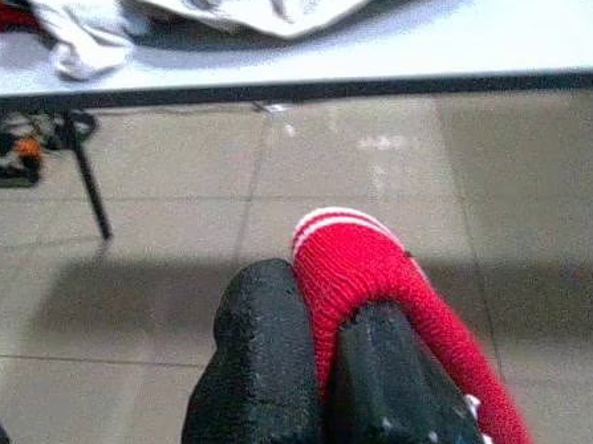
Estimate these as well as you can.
what depth is the spot at (85, 1) at
[a] 10.2 in
[b] 17.0 in
b
Give an estimate of the distance between the spot at (269, 9) and the spot at (468, 412).
[a] 15.6 in
[b] 9.1 in
[c] 26.8 in
[d] 5.3 in
a
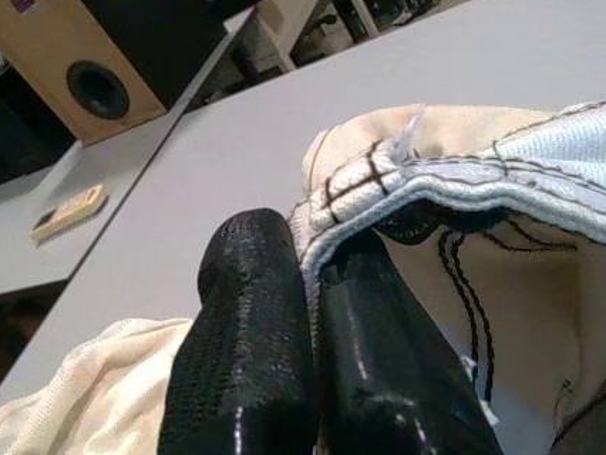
what depth is the spot at (140, 357) at
[a] 7.9 in
[b] 16.0 in
[c] 5.6 in
[d] 11.3 in
b
Give an estimate of the distance between the spot at (91, 60) and the spot at (292, 316).
[a] 33.7 in
[b] 14.9 in
[c] 22.4 in
[d] 9.9 in
a
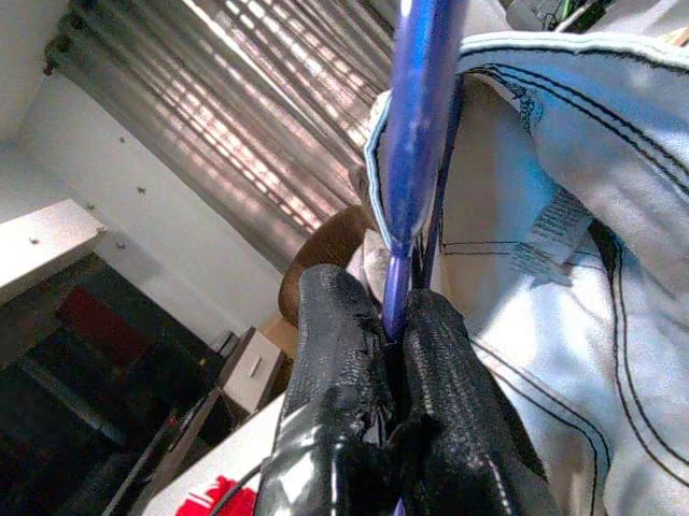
what depth is the spot at (457, 22) at
[a] 2.3 in
[b] 5.0 in
[c] 1.0 in
a
Give an estimate of the distance between the spot at (406, 102) and the spot at (500, 47).
[a] 3.0 in
[b] 2.1 in
[c] 1.5 in
b
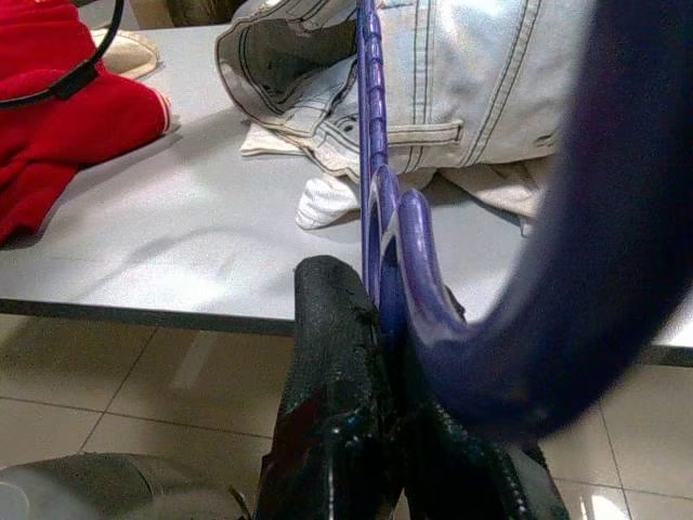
what depth is the spot at (50, 163) at
[a] 23.0 in
[b] 34.6 in
[c] 51.9 in
[d] 15.3 in
d
Give an estimate of the distance between the spot at (426, 152) and the spot at (82, 156).
[a] 46.1 in
[b] 24.5 in
[c] 13.0 in
[d] 86.7 in
c
